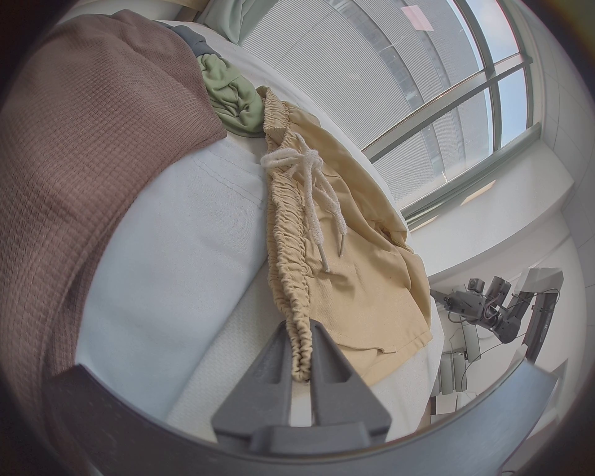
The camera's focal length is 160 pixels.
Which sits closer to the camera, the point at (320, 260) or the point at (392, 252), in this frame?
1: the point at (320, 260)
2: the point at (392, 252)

1

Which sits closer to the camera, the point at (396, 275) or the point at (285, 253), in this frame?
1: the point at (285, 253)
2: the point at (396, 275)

1

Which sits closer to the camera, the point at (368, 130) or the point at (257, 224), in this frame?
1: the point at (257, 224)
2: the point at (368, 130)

1

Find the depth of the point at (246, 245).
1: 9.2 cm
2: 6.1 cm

1

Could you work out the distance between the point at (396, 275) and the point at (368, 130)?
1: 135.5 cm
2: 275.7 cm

1

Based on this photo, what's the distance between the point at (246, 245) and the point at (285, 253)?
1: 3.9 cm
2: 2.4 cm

2

